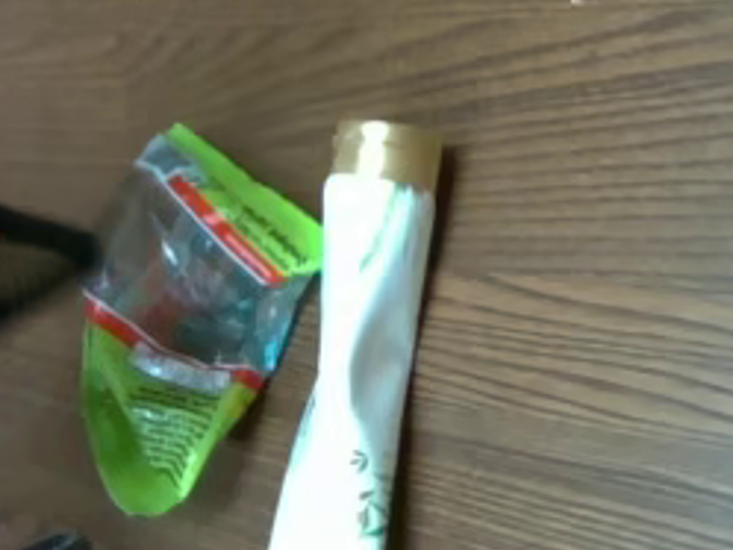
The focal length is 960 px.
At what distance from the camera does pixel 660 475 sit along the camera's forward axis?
358 millimetres

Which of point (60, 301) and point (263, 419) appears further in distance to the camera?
point (60, 301)

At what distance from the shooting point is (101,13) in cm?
63.0

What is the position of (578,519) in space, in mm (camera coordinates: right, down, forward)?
(85, 98, 377)

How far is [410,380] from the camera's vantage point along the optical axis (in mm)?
438

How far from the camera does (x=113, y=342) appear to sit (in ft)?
1.590

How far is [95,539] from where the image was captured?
0.549 metres

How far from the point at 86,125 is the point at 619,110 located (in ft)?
1.157

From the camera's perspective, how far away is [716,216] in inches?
14.14

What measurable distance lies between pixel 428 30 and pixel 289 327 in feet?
0.526

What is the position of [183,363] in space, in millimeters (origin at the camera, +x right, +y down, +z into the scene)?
(-82, 41, 478)

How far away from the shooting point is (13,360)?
24.41 inches

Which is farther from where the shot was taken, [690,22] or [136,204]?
[136,204]

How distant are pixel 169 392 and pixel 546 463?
0.185 m

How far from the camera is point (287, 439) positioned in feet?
1.567

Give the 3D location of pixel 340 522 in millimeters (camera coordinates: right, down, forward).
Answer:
(-9, 102, 410)

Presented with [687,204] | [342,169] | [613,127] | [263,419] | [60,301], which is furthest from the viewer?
[60,301]

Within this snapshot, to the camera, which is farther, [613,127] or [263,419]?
[263,419]

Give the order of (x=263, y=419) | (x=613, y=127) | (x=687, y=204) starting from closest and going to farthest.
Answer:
1. (x=687, y=204)
2. (x=613, y=127)
3. (x=263, y=419)

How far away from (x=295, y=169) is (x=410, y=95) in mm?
75

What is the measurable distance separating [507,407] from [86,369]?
21.7 centimetres

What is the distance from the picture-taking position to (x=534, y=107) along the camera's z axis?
1.382ft

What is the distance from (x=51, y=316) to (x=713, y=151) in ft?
1.330
